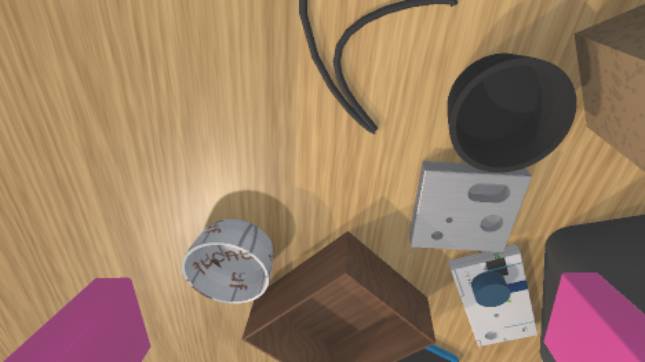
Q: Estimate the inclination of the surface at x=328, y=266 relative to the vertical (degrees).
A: 0
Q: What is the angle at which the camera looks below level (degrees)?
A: 57
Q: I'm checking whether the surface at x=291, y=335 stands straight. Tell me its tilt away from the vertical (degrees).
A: 0
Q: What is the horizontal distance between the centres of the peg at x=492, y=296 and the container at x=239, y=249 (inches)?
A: 7
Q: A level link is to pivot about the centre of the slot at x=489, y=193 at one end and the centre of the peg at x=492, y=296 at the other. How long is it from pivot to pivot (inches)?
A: 3
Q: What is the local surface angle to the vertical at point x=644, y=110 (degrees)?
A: 0
